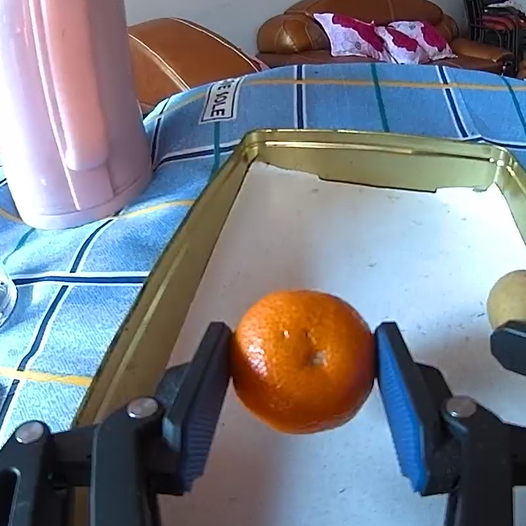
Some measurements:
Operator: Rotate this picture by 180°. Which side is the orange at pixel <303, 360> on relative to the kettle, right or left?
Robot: left
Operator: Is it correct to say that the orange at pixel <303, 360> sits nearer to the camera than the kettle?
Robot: yes
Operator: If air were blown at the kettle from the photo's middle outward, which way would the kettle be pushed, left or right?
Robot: left
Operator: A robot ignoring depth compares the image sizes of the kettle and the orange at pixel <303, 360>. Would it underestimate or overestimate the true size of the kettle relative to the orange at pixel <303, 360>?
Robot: underestimate
